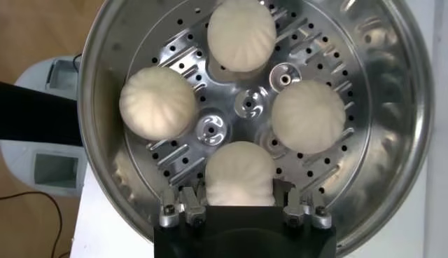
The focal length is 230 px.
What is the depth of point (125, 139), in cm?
24.6
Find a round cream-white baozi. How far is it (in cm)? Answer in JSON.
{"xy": [157, 100], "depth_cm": 21.5}
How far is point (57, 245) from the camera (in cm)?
92.3
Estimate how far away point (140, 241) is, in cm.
39.0
